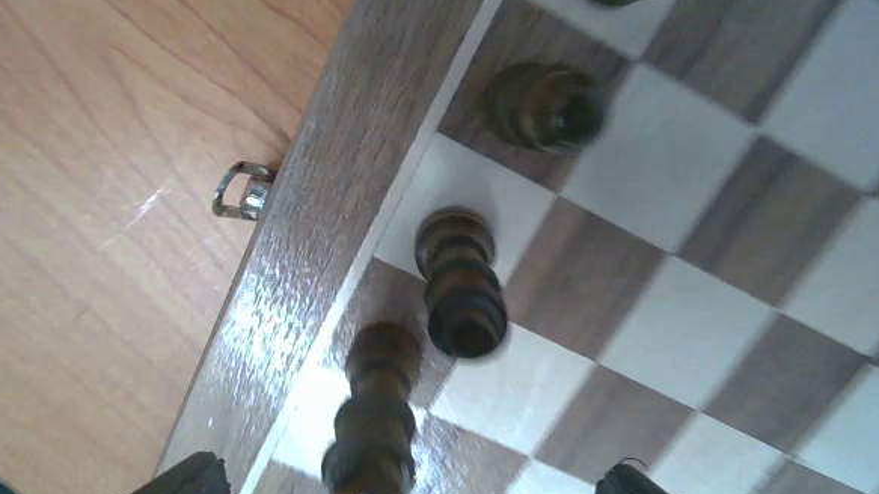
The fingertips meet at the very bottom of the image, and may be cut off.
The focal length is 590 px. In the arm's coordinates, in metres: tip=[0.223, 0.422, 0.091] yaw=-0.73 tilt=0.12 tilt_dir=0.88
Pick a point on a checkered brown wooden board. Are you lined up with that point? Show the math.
Checkered brown wooden board: pixel (692, 268)
Where the gripper would land: (417, 482)
Error right in the image: about 0.062 m
Error up in the image: about 0.023 m
Image right, in the arm's axes = (cos(yaw), sin(yaw)) = (cos(-0.73), sin(-0.73)) = (0.745, -0.667)
Image up, in the arm's axes = (-sin(yaw), cos(yaw)) = (0.667, 0.745)
Move = error right * image right + error up * image up = 0.062 * (0.745, -0.667) + 0.023 * (0.667, 0.745) = (0.062, -0.024) m
Goal = tip + move = (0.223, 0.422) + (0.062, -0.024) = (0.285, 0.398) m
Distance to move = sqrt(0.062^2 + (-0.024)^2) = 0.066 m
Lined up (within 0.02 m)? 0.066 >= 0.02, so no
